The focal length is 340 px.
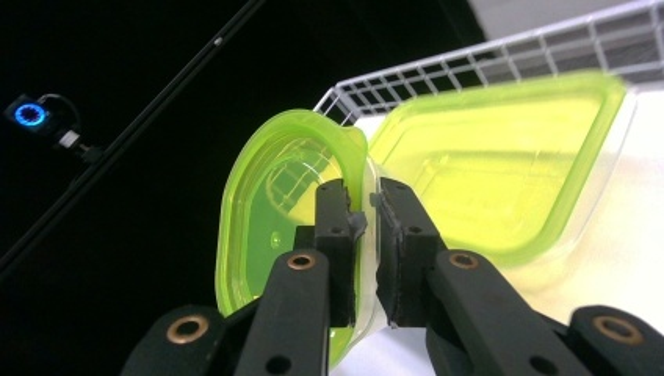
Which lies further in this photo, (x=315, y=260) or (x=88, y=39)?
(x=88, y=39)

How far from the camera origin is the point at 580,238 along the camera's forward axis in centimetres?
16.4

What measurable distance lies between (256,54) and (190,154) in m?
0.417

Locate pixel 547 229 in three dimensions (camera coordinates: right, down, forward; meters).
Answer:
(0.081, 0.016, 0.127)

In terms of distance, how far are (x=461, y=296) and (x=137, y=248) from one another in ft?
4.051

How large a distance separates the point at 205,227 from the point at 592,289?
120.7 cm

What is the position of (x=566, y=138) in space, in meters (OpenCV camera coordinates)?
(0.111, -0.023, 0.160)

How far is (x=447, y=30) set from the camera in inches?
48.15

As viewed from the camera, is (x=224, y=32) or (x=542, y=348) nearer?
(x=542, y=348)

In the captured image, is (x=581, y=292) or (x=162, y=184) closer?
(x=581, y=292)

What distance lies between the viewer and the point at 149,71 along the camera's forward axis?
1042 mm

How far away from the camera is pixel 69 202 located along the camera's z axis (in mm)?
962

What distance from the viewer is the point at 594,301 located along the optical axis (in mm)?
145

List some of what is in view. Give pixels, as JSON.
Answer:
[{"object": "rectangular green-lidded container", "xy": [500, 171]}]

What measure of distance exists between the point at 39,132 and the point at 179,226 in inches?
18.22

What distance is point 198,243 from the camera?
1205 millimetres

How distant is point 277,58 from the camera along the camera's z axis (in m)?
1.240

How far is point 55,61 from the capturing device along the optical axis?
3.034 feet
